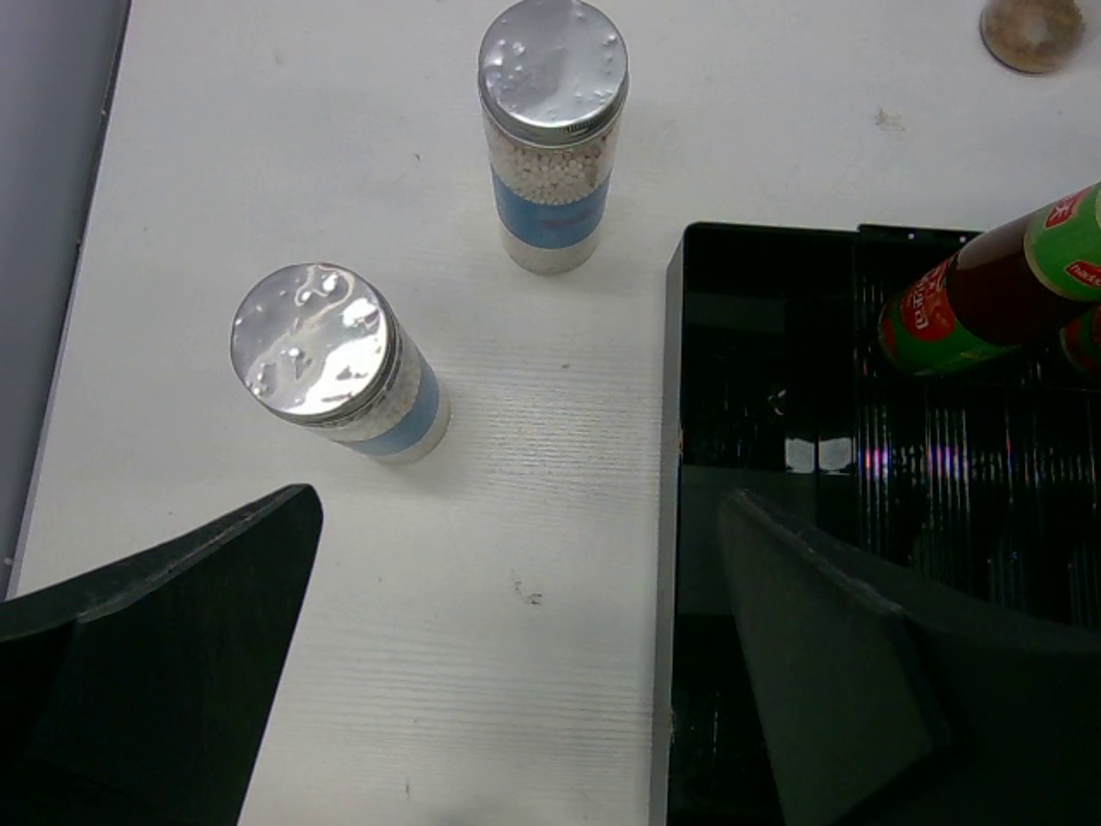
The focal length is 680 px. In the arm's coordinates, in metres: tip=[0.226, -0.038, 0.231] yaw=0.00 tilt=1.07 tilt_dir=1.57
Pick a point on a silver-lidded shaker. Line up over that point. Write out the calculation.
Silver-lidded shaker: pixel (322, 353)
Where the gripper would land: (532, 528)
Error right in the picture ≈ -0.072 m
Error up in the picture ≈ 0.056 m
Picture right, in the arm's axes = (cos(yaw), sin(yaw)) = (cos(0.00), sin(0.00)) = (1.000, 0.000)
Picture up, in the arm's axes = (-sin(yaw), cos(yaw)) = (0.000, 1.000)
Move = error right × picture right + error up × picture up = -0.072 × (1.000, 0.000) + 0.056 × (0.000, 1.000) = (-0.072, 0.056) m
Goal = tip + move = (0.226, -0.038) + (-0.072, 0.056) = (0.154, 0.018) m
Distance to move = √((-0.072)² + 0.056²) = 0.091 m
Already lined up (within 0.02 m)? 0.091 ≥ 0.02, so no
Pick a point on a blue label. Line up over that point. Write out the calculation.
Blue label: pixel (541, 224)
Where the gripper would land: (532, 528)
Error right in the picture ≈ 0.004 m
Error up in the picture ≈ 0.145 m
Picture right, in the arm's axes = (cos(yaw), sin(yaw)) = (cos(0.00), sin(0.00)) = (1.000, 0.000)
Picture up, in the arm's axes = (-sin(yaw), cos(yaw)) = (0.000, 1.000)
Move = error right × picture right + error up × picture up = 0.004 × (1.000, 0.000) + 0.145 × (0.000, 1.000) = (0.004, 0.145) m
Goal = tip + move = (0.226, -0.038) + (0.004, 0.145) = (0.230, 0.107) m
Distance to move = √(0.004² + 0.145²) = 0.145 m
Already lined up (within 0.02 m)? 0.145 ≥ 0.02, so no
